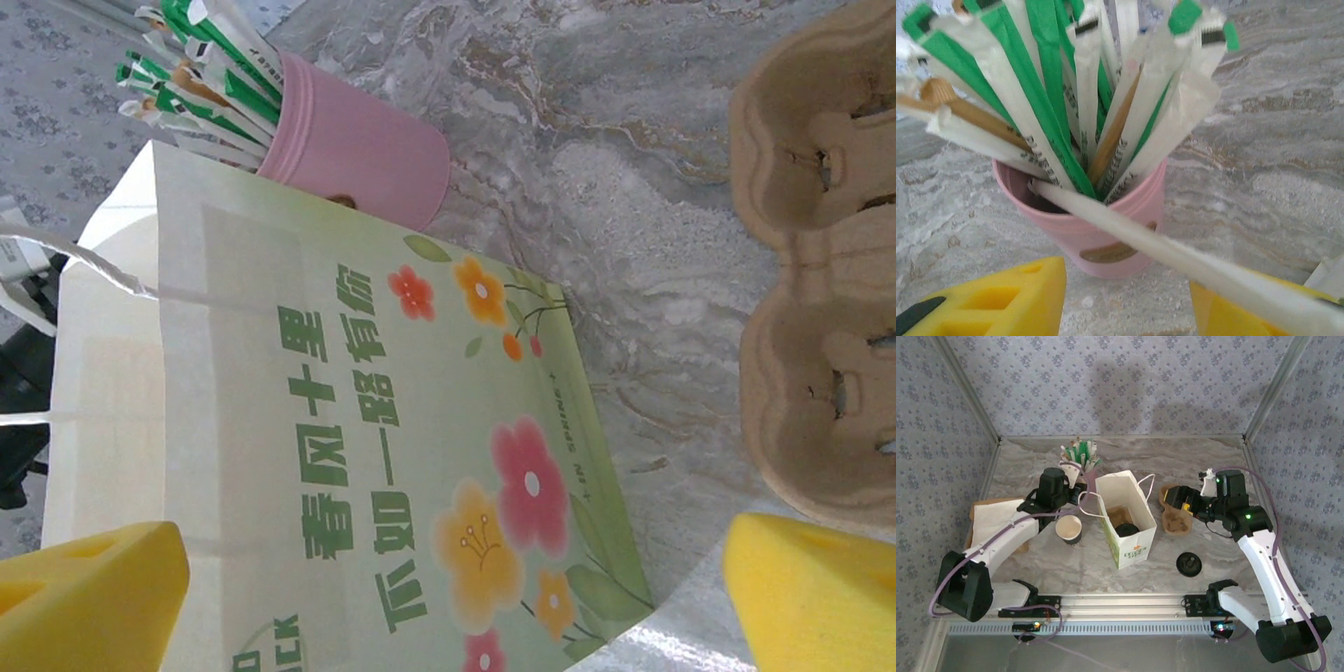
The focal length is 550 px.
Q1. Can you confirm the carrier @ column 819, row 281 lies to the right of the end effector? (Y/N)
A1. Y.

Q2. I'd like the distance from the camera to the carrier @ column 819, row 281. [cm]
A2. 23.2

